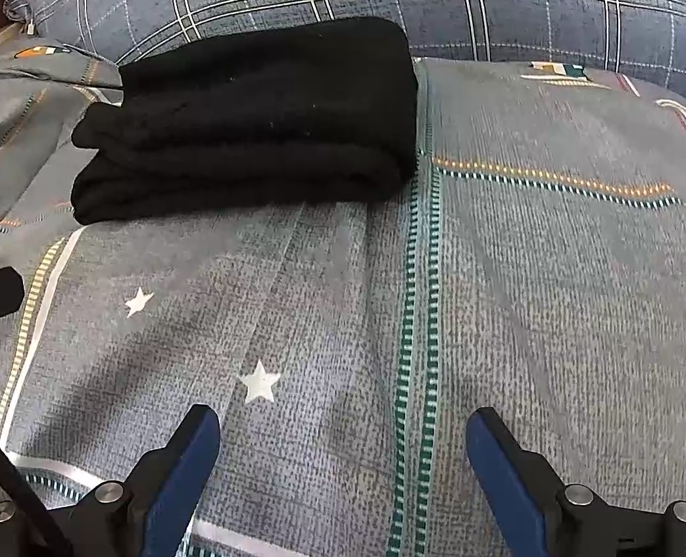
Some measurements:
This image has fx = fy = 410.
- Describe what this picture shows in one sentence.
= A folded black cloth item lies on a grey patterned fabric surface, with a gripper's two blue-padded fingers in the foreground.
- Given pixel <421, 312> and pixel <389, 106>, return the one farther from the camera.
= pixel <389, 106>
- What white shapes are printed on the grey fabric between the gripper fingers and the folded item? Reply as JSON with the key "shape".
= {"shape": "star"}
